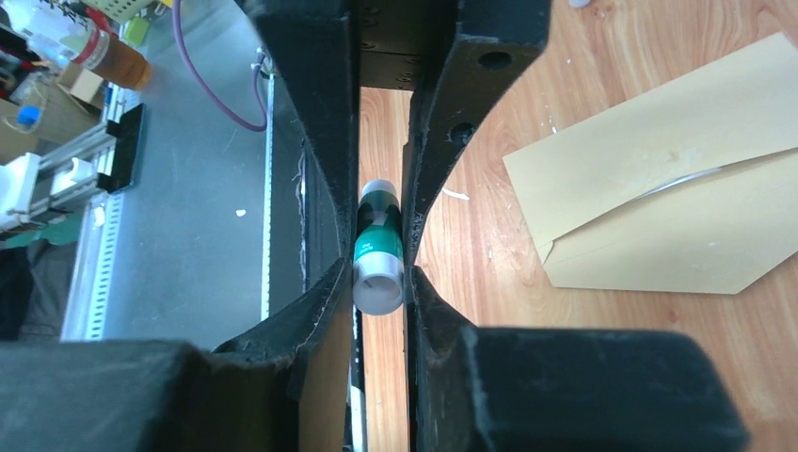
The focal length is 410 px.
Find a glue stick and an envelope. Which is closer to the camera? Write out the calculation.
Glue stick: pixel (377, 289), depth ≈ 14.0 cm
Envelope: pixel (658, 187), depth ≈ 30.7 cm
Comparison: 14.0 < 30.7
Answer: glue stick
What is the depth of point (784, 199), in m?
0.271
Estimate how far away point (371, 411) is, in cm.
37.5
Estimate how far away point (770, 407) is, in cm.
25.0
